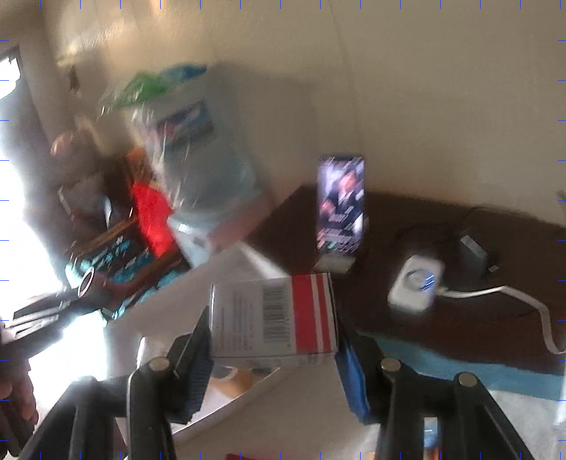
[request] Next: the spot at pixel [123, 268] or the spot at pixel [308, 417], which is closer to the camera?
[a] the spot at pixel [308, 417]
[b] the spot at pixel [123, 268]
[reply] a
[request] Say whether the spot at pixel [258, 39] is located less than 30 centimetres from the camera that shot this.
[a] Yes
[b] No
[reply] b
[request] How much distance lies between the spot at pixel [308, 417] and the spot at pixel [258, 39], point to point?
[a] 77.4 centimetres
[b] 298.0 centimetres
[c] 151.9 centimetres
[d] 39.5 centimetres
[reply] a
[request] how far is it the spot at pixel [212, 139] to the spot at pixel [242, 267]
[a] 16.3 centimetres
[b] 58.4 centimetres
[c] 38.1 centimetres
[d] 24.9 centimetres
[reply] c
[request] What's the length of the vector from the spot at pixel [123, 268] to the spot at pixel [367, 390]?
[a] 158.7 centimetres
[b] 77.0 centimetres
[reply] a
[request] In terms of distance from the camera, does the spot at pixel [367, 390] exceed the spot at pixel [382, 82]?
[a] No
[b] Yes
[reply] a
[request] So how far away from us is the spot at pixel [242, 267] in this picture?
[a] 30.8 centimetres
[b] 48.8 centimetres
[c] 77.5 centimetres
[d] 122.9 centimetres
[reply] b
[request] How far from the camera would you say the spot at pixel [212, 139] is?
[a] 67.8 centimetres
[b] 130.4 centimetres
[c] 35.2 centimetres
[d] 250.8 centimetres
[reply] a
